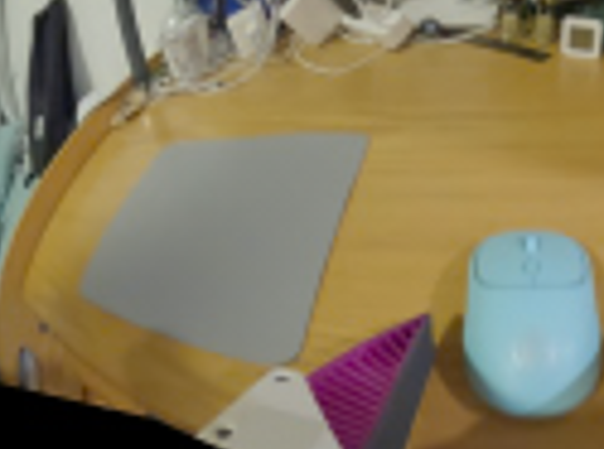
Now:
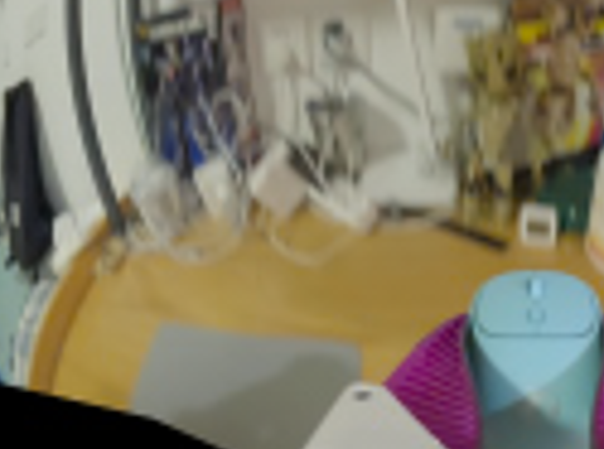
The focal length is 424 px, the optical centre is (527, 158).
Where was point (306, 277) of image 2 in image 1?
[329, 86]
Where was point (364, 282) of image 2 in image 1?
[390, 85]
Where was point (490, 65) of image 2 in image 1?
out of view
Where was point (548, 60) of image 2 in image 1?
out of view
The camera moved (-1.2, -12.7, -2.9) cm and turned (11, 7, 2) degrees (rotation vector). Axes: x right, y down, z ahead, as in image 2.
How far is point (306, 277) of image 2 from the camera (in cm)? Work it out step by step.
In image 1: (329, 86)
Lens distortion: too large to triangulate
Depth by eye ≈ 42.2 cm
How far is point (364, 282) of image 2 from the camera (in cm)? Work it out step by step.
In image 1: (390, 85)
Lens distortion: too large to triangulate
Depth by eye ≈ 42.6 cm
